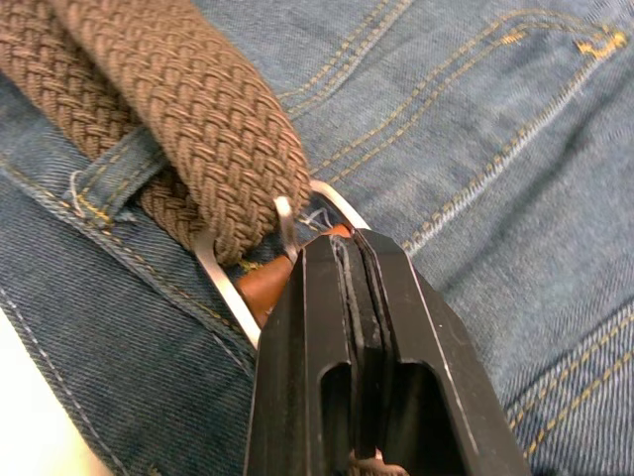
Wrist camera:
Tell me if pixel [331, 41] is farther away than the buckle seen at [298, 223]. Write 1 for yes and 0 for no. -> 1
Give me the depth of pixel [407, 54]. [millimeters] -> 147
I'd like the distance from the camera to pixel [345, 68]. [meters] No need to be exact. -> 0.14
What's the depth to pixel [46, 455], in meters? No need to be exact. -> 0.09
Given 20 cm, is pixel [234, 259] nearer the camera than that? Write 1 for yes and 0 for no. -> 1
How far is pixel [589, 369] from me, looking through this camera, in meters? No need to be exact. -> 0.09
